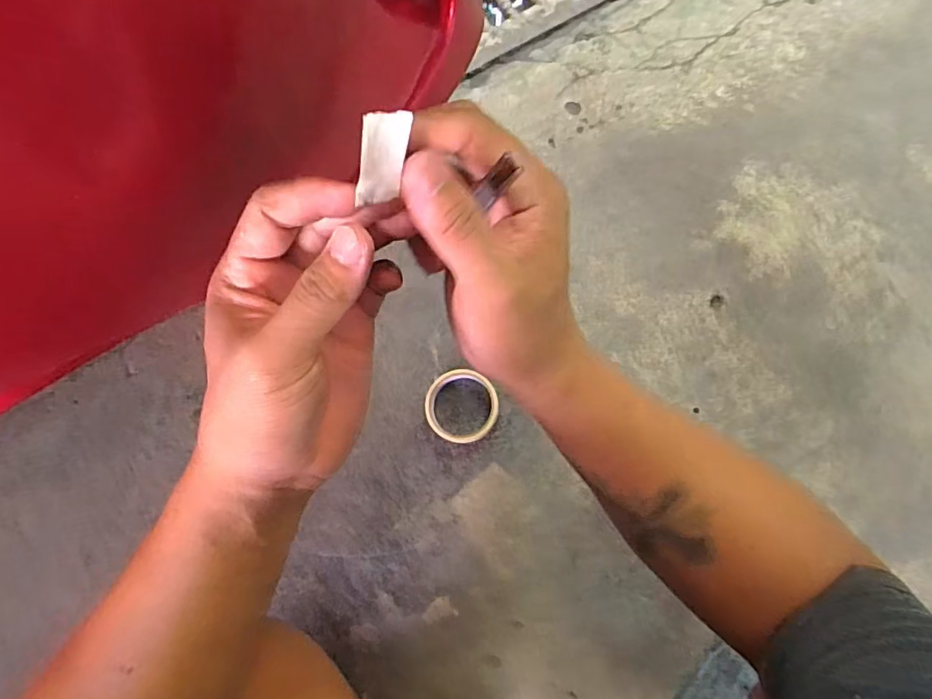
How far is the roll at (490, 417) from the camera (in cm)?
71.2
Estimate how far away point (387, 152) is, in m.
0.22
